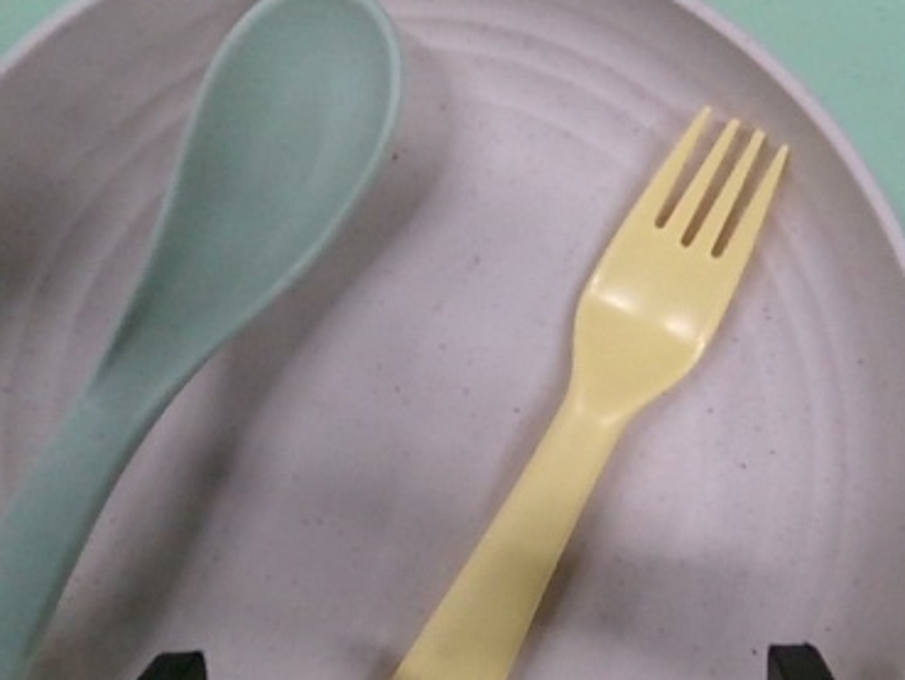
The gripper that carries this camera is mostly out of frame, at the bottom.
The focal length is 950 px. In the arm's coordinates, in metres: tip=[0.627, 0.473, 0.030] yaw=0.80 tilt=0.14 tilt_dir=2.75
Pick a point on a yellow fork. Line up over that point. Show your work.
Yellow fork: at (560, 492)
Spot straight below the gripper: (501, 631)
Error right in the picture ≈ 0.012 m
Error up in the picture ≈ 0.027 m
Picture right, in the arm's axes = (cos(yaw), sin(yaw)) = (cos(0.80), sin(0.80)) = (0.697, 0.717)
Picture up, in the arm's axes = (-sin(yaw), cos(yaw)) = (-0.717, 0.697)
Move = error right × picture right + error up × picture up = 0.012 × (0.697, 0.717) + 0.027 × (-0.717, 0.697) = (-0.011, 0.027) m
Target = tip + move = (0.627, 0.473) + (-0.011, 0.027) = (0.616, 0.500) m
Distance to move = √((-0.011)² + 0.027²) = 0.029 m
Lined up to begin with (within 0.02 m)? 0.029 ≥ 0.02, so no
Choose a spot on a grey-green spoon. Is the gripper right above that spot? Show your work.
Grey-green spoon: at (180, 308)
Spot straight below the gripper: (501, 631)
Error right in the picture ≈ -0.055 m
Error up in the picture ≈ 0.062 m
Picture right, in the arm's axes = (cos(yaw), sin(yaw)) = (cos(0.80), sin(0.80)) = (0.697, 0.717)
Picture up, in the arm's axes = (-sin(yaw), cos(yaw)) = (-0.717, 0.697)
Move = error right × picture right + error up × picture up = -0.055 × (0.697, 0.717) + 0.062 × (-0.717, 0.697) = (-0.083, 0.004) m
Target = tip + move = (0.627, 0.473) + (-0.083, 0.004) = (0.544, 0.477) m
Distance to move = √((-0.083)² + 0.004²) = 0.083 m
Lined up (within 0.02 m)? 0.083 ≥ 0.02, so no
